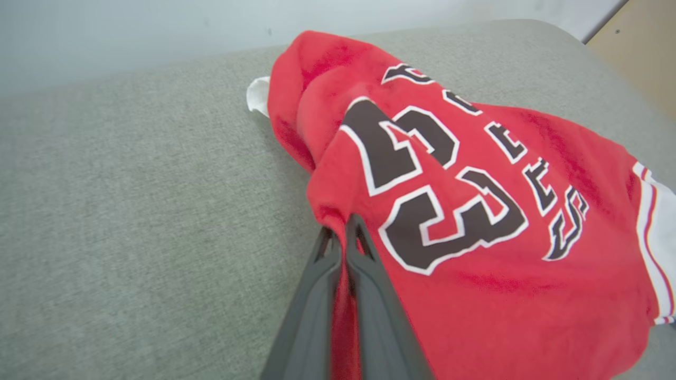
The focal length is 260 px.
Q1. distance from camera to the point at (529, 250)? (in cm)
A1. approximately 12 cm

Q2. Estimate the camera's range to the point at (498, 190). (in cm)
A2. approximately 12 cm

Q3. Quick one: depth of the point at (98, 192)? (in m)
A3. approximately 0.13 m

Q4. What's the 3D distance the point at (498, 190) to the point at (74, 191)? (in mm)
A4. approximately 216 mm

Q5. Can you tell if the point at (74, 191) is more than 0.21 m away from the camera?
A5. no

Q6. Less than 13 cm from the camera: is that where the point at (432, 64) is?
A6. no

